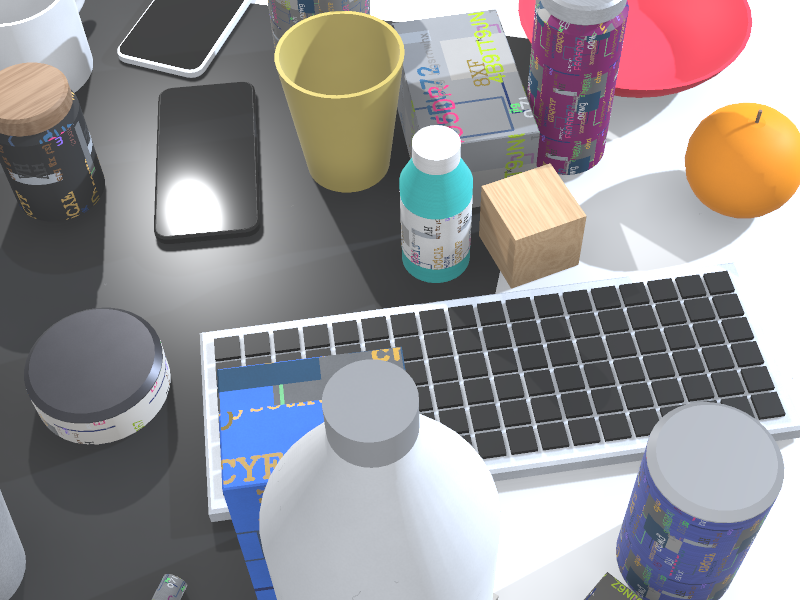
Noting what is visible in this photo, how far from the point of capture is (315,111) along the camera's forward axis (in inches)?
29.17

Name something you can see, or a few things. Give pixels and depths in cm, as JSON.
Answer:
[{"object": "bottle", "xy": [436, 207], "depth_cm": 70.3}, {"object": "can", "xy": [697, 502], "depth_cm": 53.1}]

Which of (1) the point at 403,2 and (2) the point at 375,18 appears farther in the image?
(1) the point at 403,2

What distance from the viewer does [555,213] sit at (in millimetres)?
732

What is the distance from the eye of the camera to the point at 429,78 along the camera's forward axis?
78.7cm

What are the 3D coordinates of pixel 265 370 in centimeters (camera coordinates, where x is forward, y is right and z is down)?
(52.4, -6.3, 3.3)

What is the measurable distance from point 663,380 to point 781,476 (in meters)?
0.159

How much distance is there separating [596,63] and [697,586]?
33.6 centimetres

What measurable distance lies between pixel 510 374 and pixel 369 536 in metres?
0.343

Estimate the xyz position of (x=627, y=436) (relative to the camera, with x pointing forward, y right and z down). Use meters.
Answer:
(0.672, 0.136, 0.081)

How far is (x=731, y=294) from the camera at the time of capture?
733 millimetres

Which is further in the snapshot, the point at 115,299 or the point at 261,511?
the point at 115,299

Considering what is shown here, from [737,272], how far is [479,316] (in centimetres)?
17.6

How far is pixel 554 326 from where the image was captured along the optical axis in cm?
72.1

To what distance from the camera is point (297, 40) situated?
77.3 centimetres

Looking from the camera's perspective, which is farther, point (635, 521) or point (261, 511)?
point (635, 521)

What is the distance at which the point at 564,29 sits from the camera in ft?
2.339

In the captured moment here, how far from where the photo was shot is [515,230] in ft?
2.377
